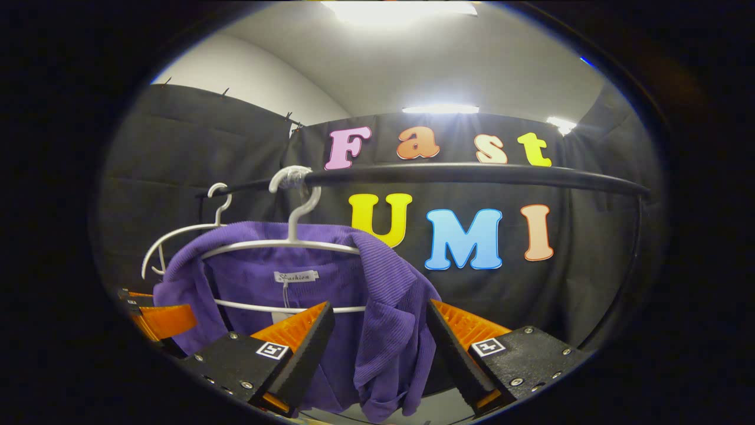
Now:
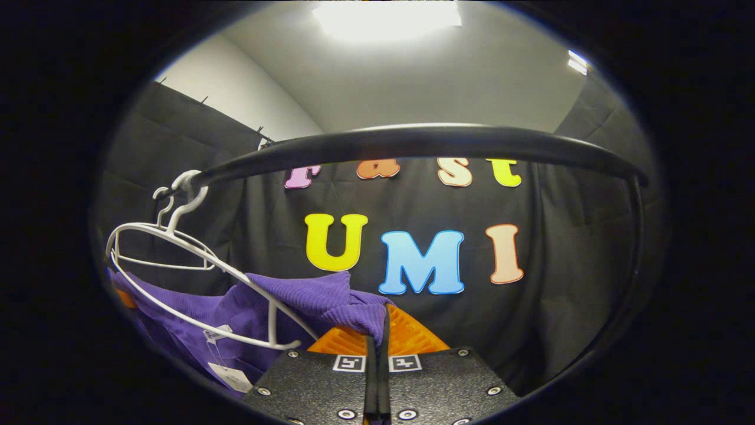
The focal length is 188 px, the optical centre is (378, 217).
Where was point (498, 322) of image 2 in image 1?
[528, 297]
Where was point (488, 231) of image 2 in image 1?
[523, 210]
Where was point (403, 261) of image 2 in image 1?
[447, 237]
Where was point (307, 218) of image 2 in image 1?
[351, 198]
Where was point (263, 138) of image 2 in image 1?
[293, 123]
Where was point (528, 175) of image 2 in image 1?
[557, 158]
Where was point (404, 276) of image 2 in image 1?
[448, 252]
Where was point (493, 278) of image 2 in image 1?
[527, 255]
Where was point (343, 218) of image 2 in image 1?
[388, 197]
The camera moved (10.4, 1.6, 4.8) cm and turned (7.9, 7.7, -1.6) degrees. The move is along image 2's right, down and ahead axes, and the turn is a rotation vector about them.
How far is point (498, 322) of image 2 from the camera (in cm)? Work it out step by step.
Match in image 1: (528, 297)
Lens distortion: too large to triangulate
Depth by eye ≈ 65.0 cm
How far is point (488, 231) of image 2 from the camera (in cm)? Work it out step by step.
Match in image 1: (523, 210)
Lens distortion: too large to triangulate
Depth by eye ≈ 82.1 cm
